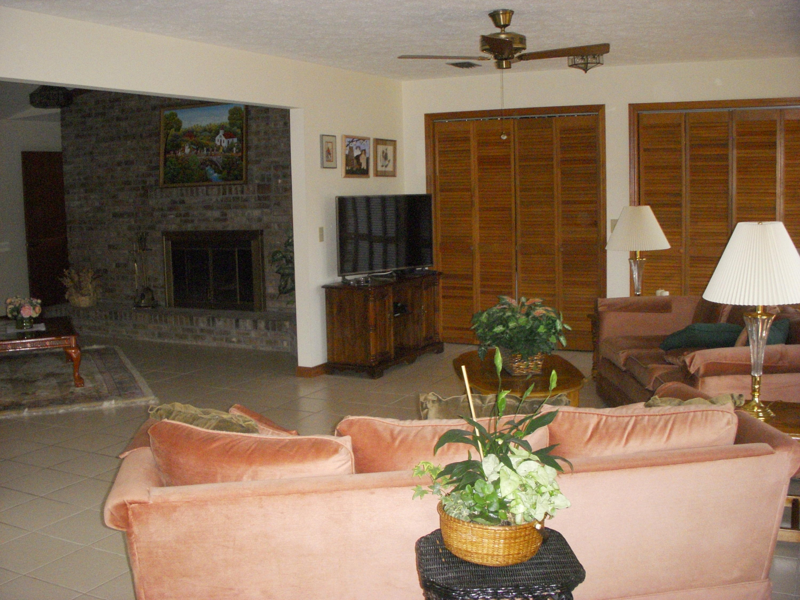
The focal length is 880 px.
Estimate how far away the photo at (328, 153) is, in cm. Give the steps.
Opposite edges: (328, 134), (328, 168)
Actual size ≈ 26.0 cm
Size in pixels = 168 − 134 = 34 px
Depth = focal length × actual size ÷ size in pixels = 880 × 26.0 ÷ 34 = 672.9 cm
